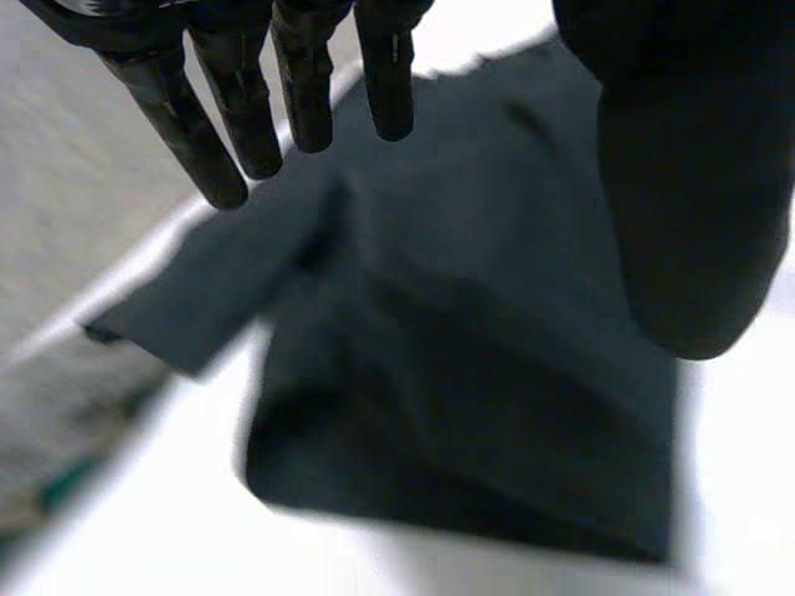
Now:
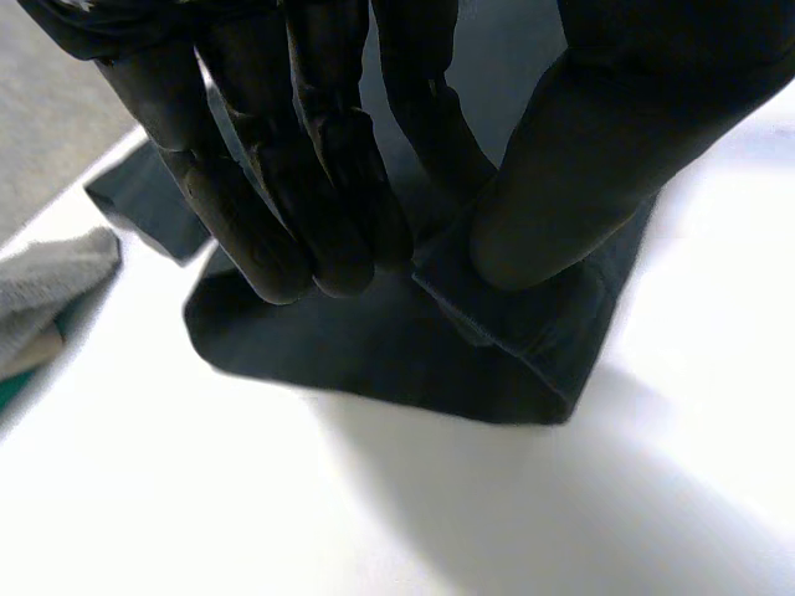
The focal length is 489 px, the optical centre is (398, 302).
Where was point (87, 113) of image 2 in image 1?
[155, 177]
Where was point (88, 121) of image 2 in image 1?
[156, 184]
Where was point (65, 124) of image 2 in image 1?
[134, 187]
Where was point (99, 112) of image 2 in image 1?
[166, 176]
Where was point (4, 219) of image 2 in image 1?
[72, 274]
